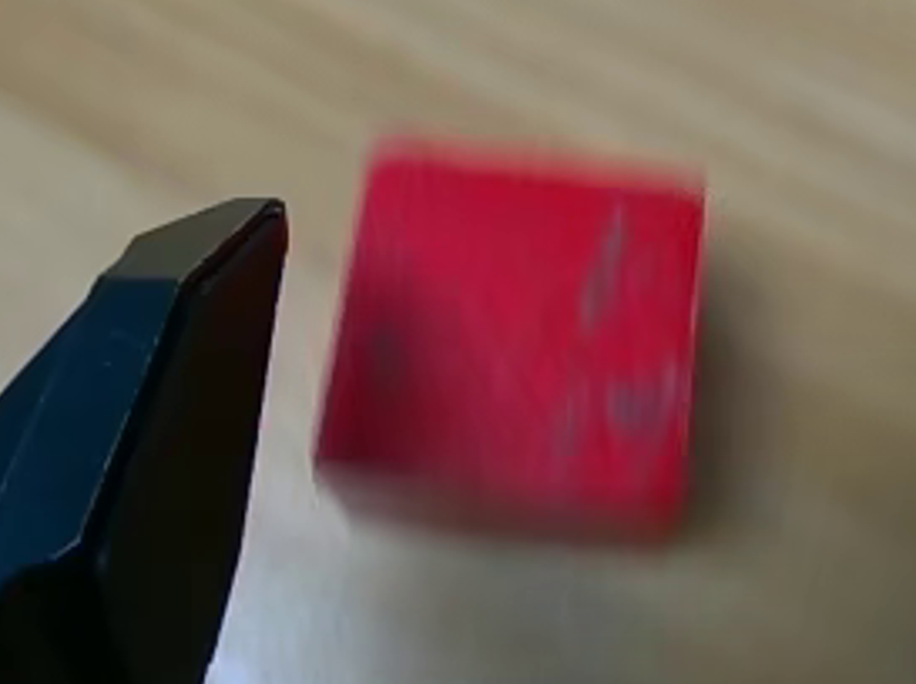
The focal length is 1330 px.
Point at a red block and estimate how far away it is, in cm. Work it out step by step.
Position in the image: (515, 336)
Edges: (339, 318), (692, 368)
Size in pixels = √((692 − 339)² + (368 − 318)²) = 357 px
True size ≈ 3.8 cm
Depth = focal length × true size ÷ size in pixels = 1330 × 3.8 ÷ 357 = 14.2 cm
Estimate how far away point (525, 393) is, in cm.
13.8
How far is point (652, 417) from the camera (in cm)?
13.7
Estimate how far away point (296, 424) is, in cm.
17.7
